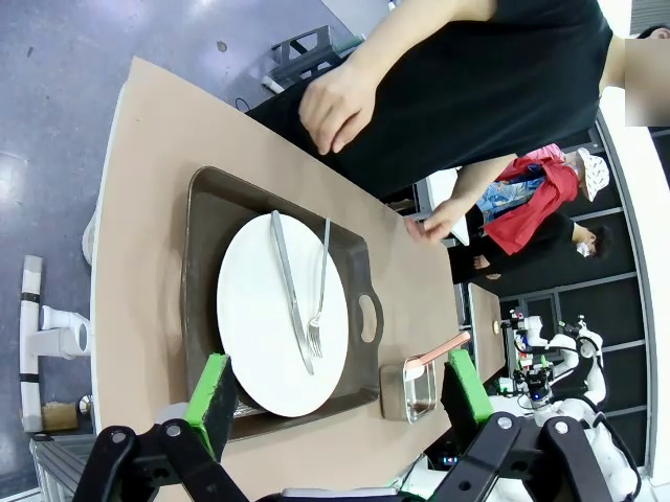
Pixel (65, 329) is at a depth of 31.0 in.
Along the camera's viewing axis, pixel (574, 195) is 69.9 in out.
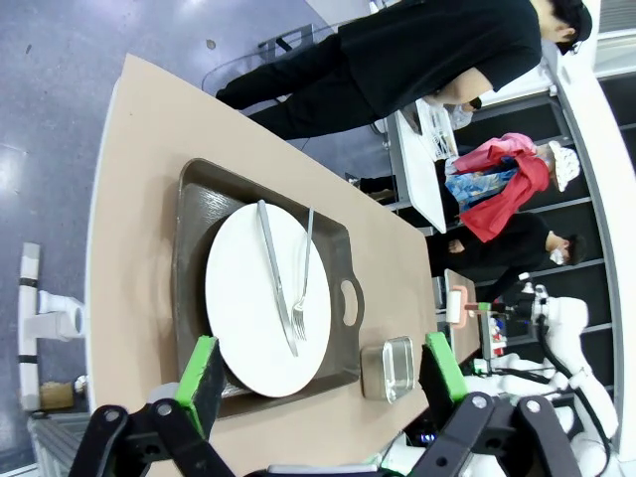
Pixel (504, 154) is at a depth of 74.5 in.
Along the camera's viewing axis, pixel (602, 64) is 134.0 in out.
